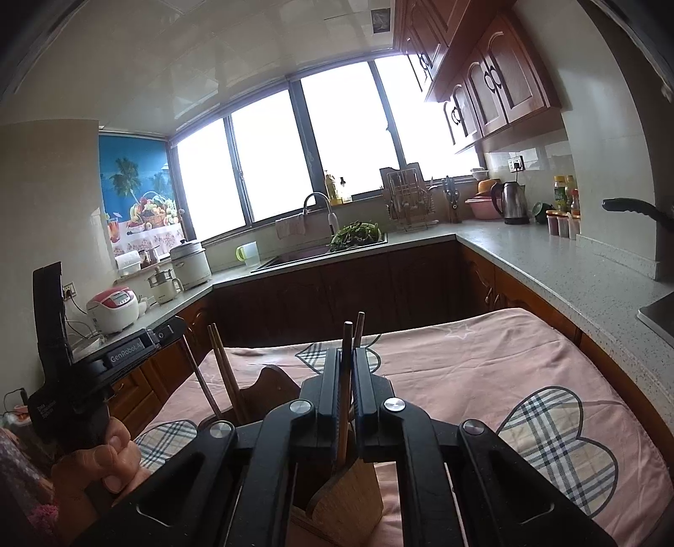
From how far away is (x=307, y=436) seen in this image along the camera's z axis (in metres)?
0.068

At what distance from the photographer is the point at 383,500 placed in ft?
0.675

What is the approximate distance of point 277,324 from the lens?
1.494 metres

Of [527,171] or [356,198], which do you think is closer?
[527,171]

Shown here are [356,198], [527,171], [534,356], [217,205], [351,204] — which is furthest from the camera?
[217,205]

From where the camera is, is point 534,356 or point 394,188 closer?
point 534,356

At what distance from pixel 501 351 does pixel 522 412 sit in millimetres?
147

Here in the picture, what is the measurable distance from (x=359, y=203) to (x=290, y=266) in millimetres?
721

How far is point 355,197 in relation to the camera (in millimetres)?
1881

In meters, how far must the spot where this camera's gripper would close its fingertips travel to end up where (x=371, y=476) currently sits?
0.114

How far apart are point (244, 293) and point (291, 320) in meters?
0.323

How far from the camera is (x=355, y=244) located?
146.0 centimetres

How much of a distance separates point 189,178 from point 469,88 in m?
2.429

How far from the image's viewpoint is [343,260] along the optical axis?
1.311 metres

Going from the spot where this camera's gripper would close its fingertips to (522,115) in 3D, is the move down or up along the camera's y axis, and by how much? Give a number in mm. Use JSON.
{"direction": "up", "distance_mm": 666}

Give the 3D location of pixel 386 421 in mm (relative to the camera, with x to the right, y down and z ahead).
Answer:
(13, 40, 70)

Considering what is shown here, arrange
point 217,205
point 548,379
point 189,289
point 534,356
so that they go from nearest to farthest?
point 548,379 → point 534,356 → point 189,289 → point 217,205

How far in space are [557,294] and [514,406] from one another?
0.278 m

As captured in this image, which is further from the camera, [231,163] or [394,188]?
[231,163]

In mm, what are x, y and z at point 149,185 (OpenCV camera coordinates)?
(-1689, -904, 1677)

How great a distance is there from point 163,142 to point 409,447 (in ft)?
9.483

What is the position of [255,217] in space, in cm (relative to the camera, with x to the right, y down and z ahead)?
(-75.8, -61.7, 210.9)

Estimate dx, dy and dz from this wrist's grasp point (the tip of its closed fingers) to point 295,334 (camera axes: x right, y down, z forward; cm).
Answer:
(-27.4, 23.5, 137.0)

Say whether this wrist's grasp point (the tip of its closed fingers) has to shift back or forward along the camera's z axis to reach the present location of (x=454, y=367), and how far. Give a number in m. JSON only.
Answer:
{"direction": "forward", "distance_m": 0.262}

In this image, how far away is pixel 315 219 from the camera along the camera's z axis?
70.74 inches

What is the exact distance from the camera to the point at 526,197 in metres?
1.152

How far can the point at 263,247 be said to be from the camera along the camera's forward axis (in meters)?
1.938
